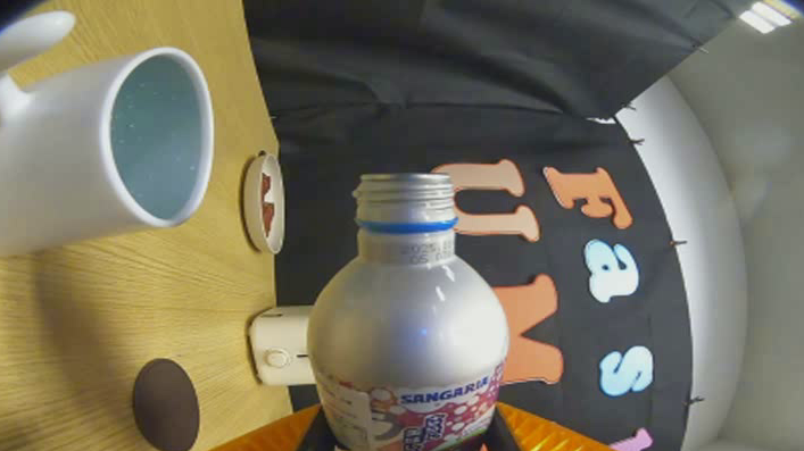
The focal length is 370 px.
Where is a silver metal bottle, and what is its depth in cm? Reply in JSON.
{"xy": [407, 318], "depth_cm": 9.8}
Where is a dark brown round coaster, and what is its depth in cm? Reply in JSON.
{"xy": [165, 398], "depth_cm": 22.3}
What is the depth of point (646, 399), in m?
0.875
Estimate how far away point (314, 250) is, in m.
0.815
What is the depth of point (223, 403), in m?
0.362
